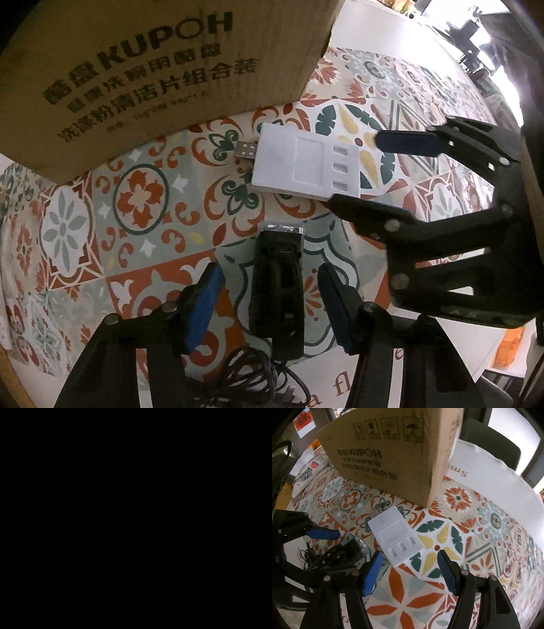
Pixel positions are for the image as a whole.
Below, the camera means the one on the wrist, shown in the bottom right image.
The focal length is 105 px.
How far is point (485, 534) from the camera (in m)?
0.146
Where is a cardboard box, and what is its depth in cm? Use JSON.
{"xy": [391, 455], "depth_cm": 9.1}
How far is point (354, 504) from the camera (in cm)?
17.8
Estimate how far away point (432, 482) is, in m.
0.103
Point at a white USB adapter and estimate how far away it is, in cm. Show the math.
Location: (395, 534)
Edge pixels: (379, 545), (410, 526)
Size in pixels = √((410 − 379)² + (545 − 526)²) = 36 px
True size ≈ 4.8 cm
Depth = focal length × true size ÷ size in pixels = 105 × 4.8 ÷ 36 = 14.0 cm
